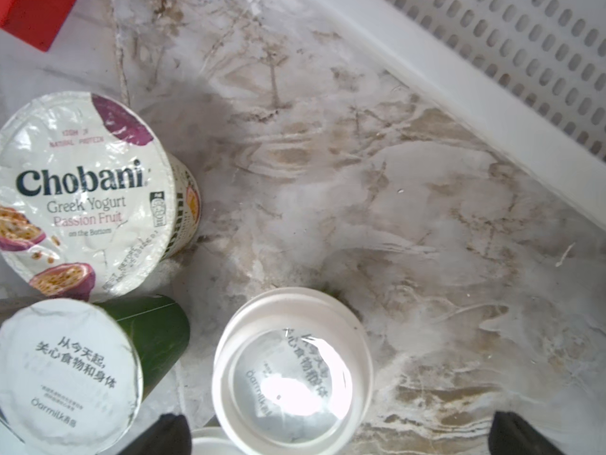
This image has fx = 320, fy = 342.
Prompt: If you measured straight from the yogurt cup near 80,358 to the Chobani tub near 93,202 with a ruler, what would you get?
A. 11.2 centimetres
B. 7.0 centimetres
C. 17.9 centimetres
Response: B.

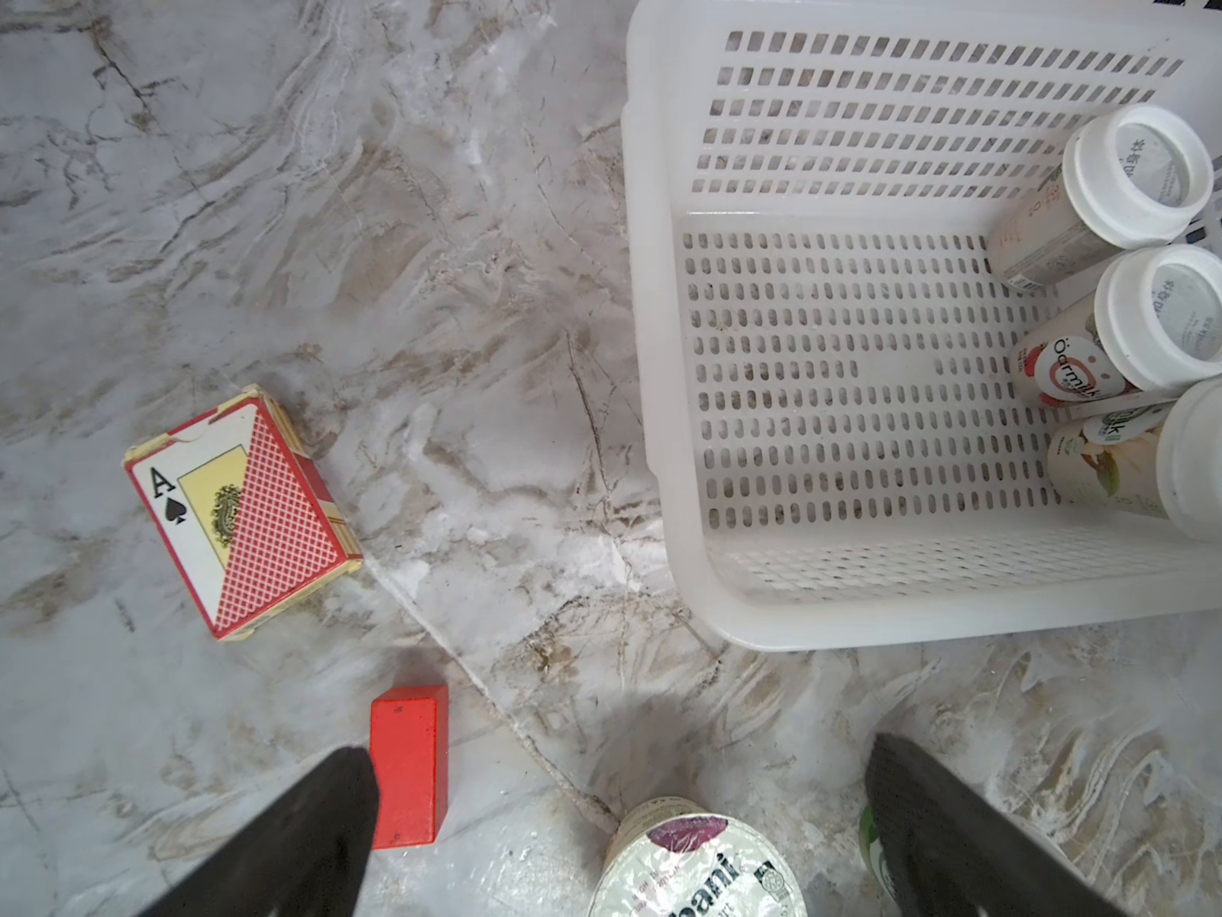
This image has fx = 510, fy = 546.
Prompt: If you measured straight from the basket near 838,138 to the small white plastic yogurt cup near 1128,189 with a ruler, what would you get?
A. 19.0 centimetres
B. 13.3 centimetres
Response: B.

